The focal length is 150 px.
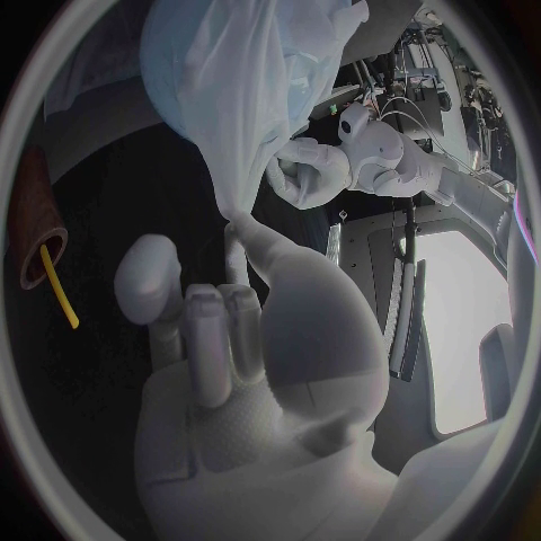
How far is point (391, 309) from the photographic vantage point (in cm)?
44.0

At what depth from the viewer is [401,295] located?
1.438 feet

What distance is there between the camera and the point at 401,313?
1.371ft

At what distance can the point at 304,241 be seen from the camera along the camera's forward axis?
166.3 cm

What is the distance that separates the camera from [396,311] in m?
0.43
